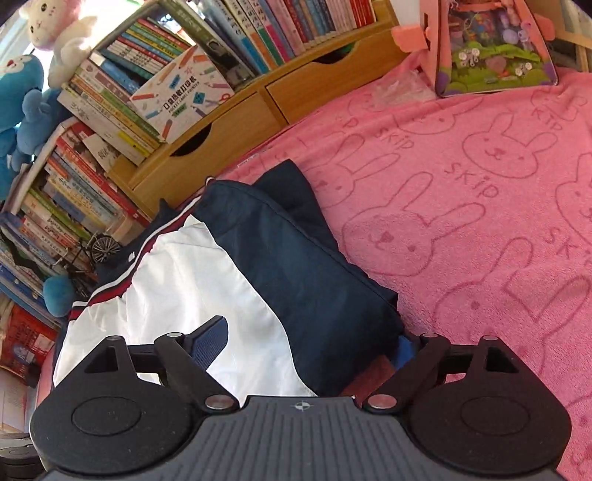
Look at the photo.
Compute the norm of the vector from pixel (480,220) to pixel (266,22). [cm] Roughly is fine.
Best guess: 36 cm.
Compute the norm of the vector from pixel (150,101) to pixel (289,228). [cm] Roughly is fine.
Best guess: 28 cm.
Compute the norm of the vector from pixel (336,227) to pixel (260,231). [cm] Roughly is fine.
Best guess: 6 cm.
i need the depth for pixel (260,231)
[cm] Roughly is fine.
Pixel (260,231) sits about 19 cm away.
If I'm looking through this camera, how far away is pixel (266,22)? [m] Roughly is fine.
Roughly 0.28 m.
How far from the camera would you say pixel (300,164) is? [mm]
It's roughly 300 mm from the lens.
